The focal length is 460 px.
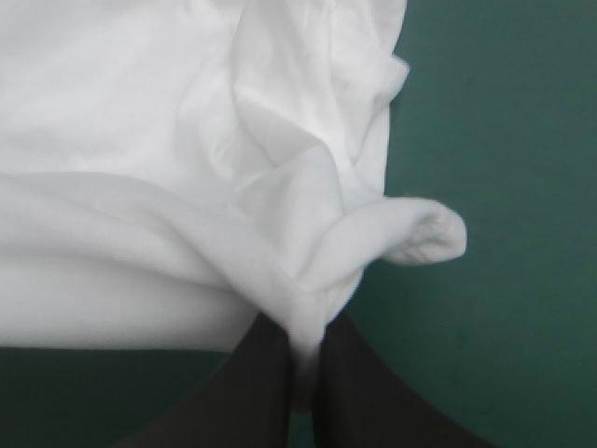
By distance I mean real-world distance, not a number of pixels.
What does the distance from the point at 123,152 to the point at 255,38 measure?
0.268 feet

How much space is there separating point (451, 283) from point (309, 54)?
0.128 meters

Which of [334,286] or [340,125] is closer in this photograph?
[334,286]

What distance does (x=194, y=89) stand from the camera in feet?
0.726

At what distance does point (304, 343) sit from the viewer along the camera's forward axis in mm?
98

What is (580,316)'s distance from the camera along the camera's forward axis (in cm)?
22.0

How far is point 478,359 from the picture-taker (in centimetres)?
22.4

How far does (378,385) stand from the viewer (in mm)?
76

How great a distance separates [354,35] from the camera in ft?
0.711

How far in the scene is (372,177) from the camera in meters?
0.220

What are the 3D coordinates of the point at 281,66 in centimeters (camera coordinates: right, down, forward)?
(-0.8, -6.3, 21.5)

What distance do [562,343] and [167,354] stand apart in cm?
19.0

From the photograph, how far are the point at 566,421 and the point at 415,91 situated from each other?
173 millimetres

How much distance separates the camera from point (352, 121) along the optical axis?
0.213m

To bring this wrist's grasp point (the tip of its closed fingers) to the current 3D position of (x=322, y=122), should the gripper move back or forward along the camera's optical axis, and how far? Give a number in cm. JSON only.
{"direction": "forward", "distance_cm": 9.0}

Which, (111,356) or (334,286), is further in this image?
(111,356)

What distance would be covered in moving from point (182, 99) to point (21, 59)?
80mm

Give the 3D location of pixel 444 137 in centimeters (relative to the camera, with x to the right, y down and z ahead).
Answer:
(7.2, -3.2, 22.6)

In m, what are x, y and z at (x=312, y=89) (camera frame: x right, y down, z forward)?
(0.007, -0.052, 0.212)

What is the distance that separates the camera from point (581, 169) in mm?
220

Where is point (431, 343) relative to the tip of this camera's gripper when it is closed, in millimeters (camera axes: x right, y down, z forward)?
(64, 37, 104)

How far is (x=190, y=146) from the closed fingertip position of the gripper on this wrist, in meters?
0.121

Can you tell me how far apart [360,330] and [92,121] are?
163 mm

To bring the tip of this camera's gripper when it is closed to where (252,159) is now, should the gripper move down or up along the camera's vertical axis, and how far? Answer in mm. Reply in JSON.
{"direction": "up", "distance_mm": 52}
